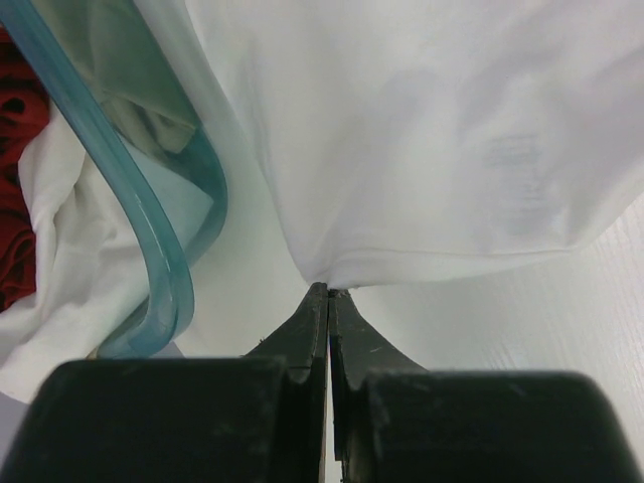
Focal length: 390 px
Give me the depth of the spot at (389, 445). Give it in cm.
Approximately 3.0 centimeters.
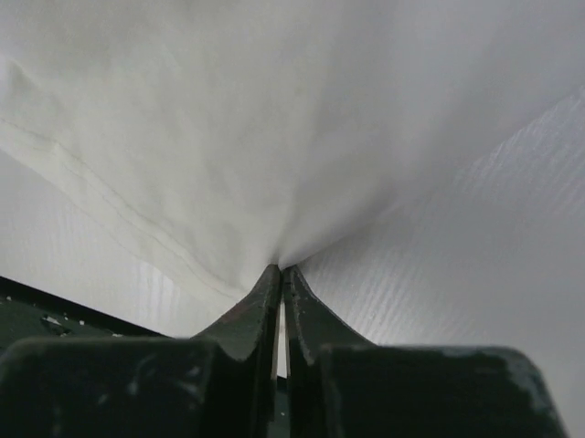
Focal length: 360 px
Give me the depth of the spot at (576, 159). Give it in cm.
Approximately 10.3 centimeters.
